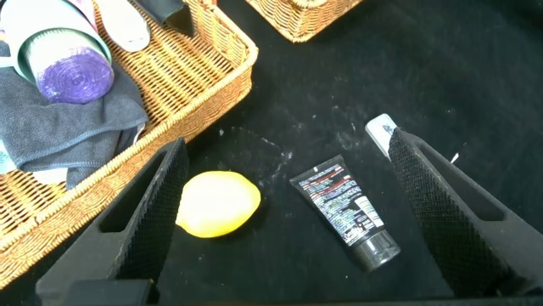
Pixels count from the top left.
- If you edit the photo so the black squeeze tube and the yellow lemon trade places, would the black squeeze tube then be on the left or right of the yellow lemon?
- Left.
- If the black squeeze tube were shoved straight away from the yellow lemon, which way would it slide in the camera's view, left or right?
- Right.
